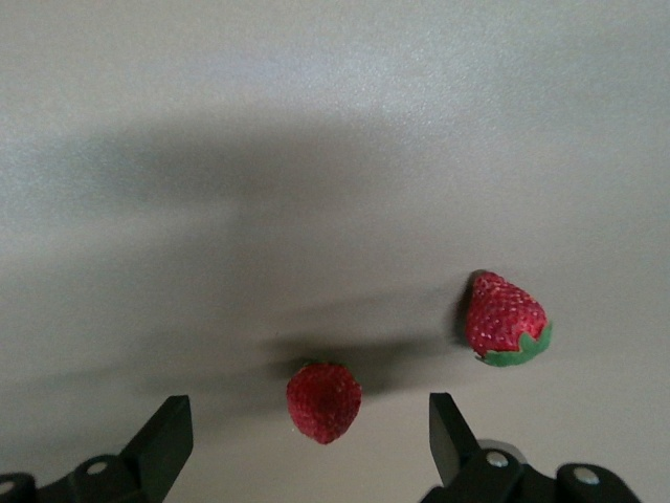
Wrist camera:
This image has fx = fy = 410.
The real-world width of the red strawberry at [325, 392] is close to 3.1 centimetres.
